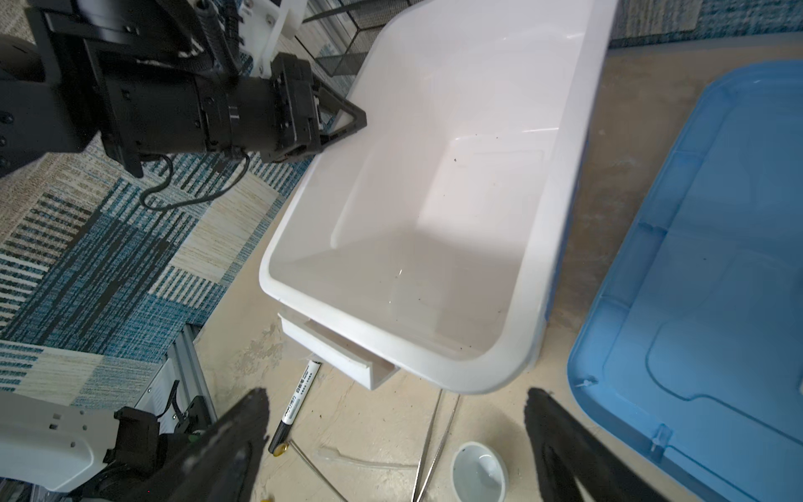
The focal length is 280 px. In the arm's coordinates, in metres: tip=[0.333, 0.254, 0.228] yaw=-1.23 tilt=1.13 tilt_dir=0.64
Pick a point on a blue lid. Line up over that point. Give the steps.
Blue lid: at (687, 356)
Spot straight below the gripper: (521, 430)
Error right in the picture ≈ 0.128 m
Error up in the picture ≈ 0.041 m
Picture right, in the arm's axes = (cos(yaw), sin(yaw)) = (cos(-1.23), sin(-1.23)) = (0.334, -0.942)
Picture up, in the arm's axes = (-sin(yaw), cos(yaw)) = (0.942, 0.334)
Move = error right * picture right + error up * picture up = 0.128 * (0.334, -0.942) + 0.041 * (0.942, 0.334) = (0.081, -0.107) m
New position = tip + move = (0.333, 0.254) + (0.081, -0.107) = (0.414, 0.147) m
Distance to move = sqrt(0.081^2 + (-0.107)^2) = 0.134 m
Lined up to begin with (within 0.02 m)? 0.134 >= 0.02, so no
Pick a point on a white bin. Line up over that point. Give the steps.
White bin: at (422, 182)
Spot straight below the gripper: (521, 430)
Error right in the picture ≈ -0.055 m
Error up in the picture ≈ 0.266 m
Picture right, in the arm's axes = (cos(yaw), sin(yaw)) = (cos(-1.23), sin(-1.23)) = (0.334, -0.942)
Picture up, in the arm's axes = (-sin(yaw), cos(yaw)) = (0.942, 0.334)
Move = error right * picture right + error up * picture up = -0.055 * (0.334, -0.942) + 0.266 * (0.942, 0.334) = (0.232, 0.141) m
New position = tip + move = (0.333, 0.254) + (0.232, 0.141) = (0.565, 0.395) m
Distance to move = sqrt(0.232^2 + 0.141^2) = 0.271 m
Lined up to begin with (within 0.02 m)? 0.271 >= 0.02, so no
